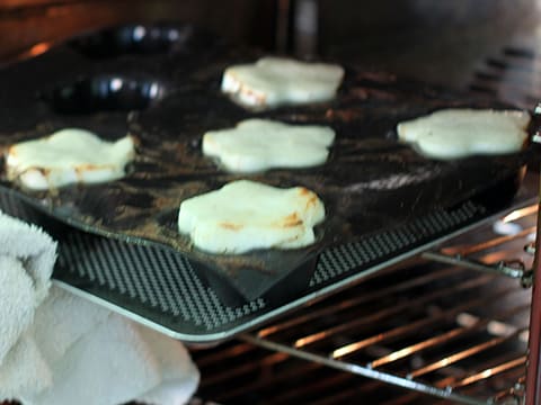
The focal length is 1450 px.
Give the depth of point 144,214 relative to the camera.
0.699 m.
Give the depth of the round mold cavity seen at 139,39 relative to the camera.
0.964 m.
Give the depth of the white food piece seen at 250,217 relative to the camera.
0.679 m.
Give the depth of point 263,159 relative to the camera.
0.748 m.
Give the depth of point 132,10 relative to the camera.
1.051 m.
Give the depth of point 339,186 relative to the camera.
0.724 m.
